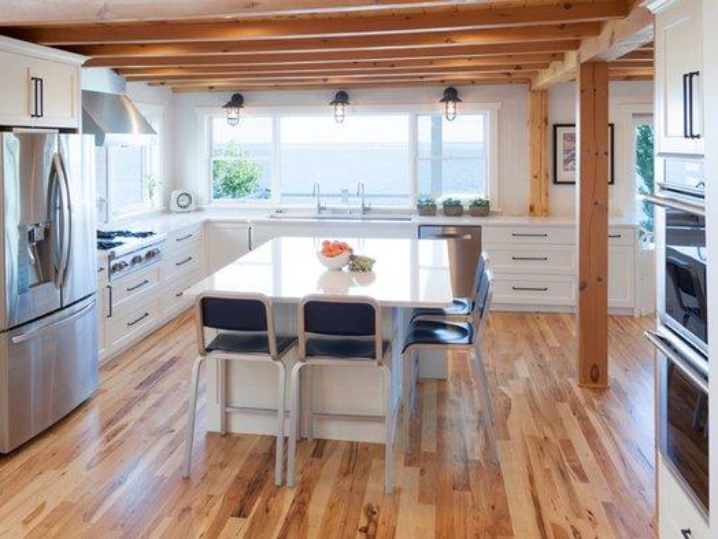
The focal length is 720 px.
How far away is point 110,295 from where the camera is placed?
17.0 feet

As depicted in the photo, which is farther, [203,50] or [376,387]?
[203,50]

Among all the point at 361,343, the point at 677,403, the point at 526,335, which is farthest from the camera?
the point at 526,335

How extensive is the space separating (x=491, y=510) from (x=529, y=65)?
13.8 feet

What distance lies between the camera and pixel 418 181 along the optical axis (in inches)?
312

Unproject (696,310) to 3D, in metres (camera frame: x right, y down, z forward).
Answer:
(1.04, 0.13, 2.27)

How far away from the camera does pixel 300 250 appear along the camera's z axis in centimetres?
491

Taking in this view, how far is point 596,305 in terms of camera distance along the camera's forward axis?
16.1ft

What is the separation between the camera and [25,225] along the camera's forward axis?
3675 mm

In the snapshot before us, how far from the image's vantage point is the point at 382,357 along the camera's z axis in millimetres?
3303

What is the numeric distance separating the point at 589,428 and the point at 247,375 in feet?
6.37

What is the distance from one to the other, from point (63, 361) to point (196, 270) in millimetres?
3235

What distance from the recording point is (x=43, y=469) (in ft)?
11.4

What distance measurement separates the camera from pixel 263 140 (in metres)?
8.13

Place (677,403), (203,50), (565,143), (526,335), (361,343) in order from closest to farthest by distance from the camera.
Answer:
(677,403) → (361,343) → (203,50) → (526,335) → (565,143)

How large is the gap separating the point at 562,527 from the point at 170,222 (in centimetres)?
498

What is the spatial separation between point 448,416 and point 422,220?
11.0ft

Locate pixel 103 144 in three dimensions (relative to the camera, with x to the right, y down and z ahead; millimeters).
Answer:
(-2037, -994, 5698)

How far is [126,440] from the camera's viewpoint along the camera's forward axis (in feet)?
12.6

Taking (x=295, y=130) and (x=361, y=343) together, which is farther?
(x=295, y=130)

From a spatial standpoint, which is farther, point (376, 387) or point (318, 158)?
point (318, 158)

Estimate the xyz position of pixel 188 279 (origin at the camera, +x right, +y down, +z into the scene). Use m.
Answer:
(-1.67, 0.09, 7.02)

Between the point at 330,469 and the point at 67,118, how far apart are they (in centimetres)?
262
